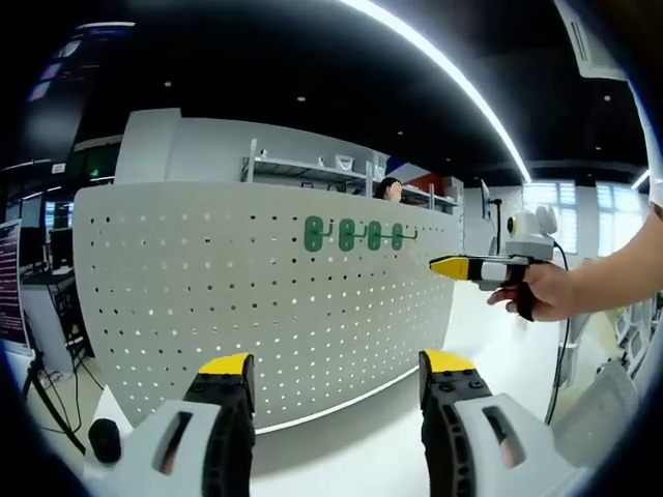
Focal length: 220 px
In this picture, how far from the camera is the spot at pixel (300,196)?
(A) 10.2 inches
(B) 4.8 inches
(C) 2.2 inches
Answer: (A)
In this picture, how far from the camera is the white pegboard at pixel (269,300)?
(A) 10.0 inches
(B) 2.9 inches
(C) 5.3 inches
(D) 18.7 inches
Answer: (A)
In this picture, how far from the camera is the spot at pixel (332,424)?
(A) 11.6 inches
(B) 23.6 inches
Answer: (A)
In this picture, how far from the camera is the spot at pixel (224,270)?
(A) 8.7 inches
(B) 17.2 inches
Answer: (A)
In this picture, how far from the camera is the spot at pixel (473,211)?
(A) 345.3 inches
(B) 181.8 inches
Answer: (B)
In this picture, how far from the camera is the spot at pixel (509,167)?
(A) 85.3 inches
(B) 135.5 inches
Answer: (B)
